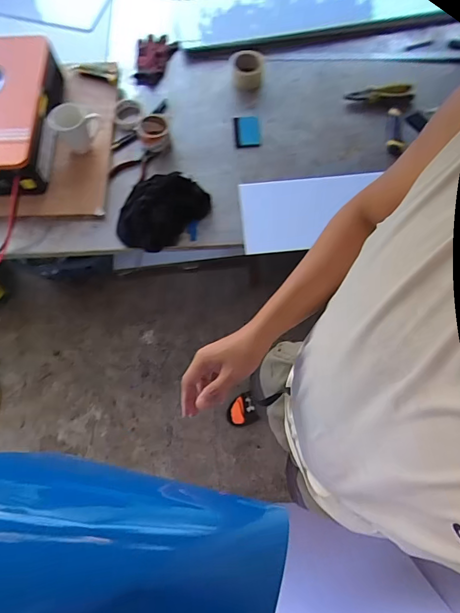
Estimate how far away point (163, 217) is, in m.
0.95
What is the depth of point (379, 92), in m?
1.11
